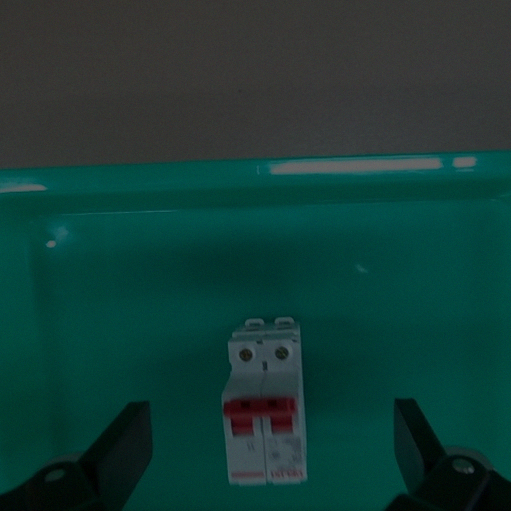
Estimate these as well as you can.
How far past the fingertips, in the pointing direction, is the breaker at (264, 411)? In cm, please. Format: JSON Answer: {"estimate_cm": 1.9}
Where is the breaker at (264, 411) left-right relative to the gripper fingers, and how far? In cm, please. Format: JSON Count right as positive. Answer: {"right_cm": -0.5}
